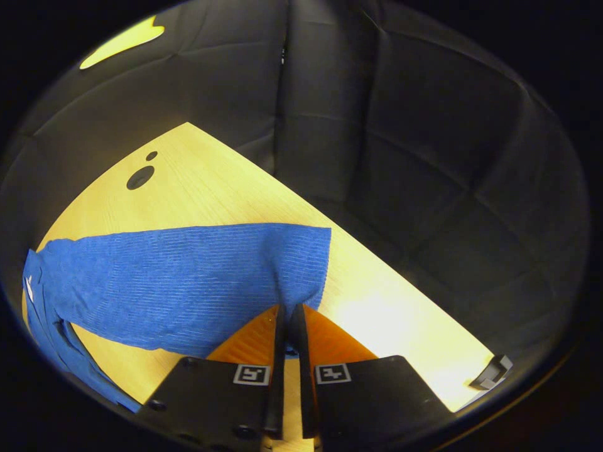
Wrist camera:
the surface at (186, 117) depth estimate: 326 mm
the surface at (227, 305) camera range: 123 mm
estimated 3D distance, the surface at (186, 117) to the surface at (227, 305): 438 mm
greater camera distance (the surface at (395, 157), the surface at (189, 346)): the surface at (395, 157)
